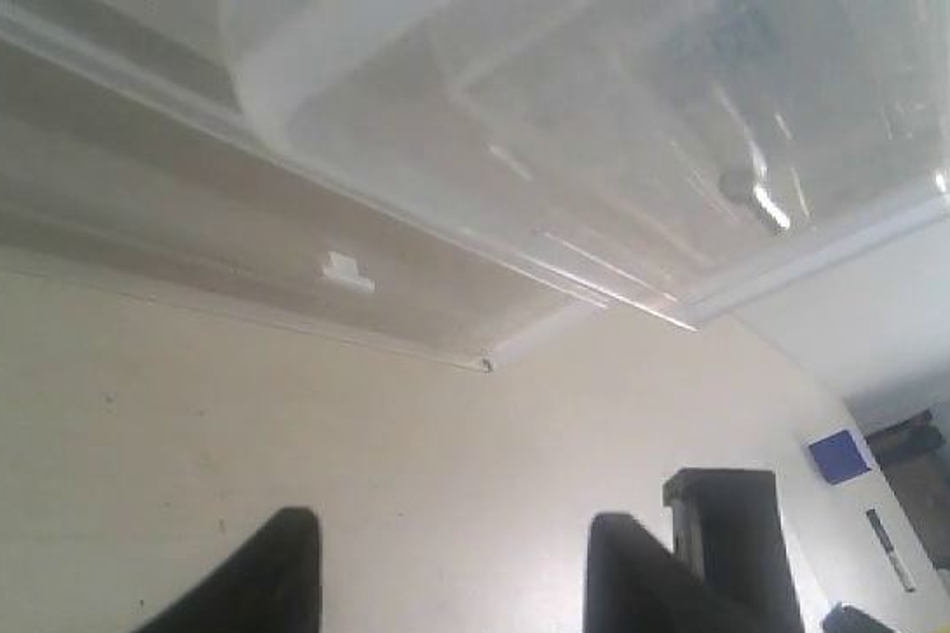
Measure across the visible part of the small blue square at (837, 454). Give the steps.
True size ≈ 6.8 cm
Endpoints: (828, 436), (849, 478)
Apparent size = √((849 - 828)² + (478 - 436)²) = 47 px
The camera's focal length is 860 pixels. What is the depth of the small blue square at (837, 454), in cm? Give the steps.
Depth = focal length · true size / apparent size = 860 · 6.8 / 47 = 124.4 cm
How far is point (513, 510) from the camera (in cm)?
41.5
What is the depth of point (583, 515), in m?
0.477
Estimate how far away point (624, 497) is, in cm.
54.6
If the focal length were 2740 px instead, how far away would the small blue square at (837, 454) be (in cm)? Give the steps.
Depth = focal length · true size / apparent size = 2740 · 6.8 / 47 = 396.4 cm
